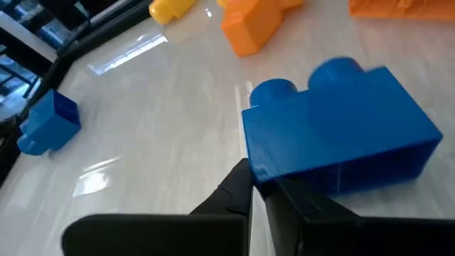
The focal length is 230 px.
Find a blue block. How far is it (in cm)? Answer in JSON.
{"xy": [343, 135], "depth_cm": 8.5}
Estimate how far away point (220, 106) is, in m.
0.17
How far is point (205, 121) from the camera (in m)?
0.17
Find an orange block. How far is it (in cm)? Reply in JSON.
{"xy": [253, 16], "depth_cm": 17.0}
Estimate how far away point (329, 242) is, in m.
0.04
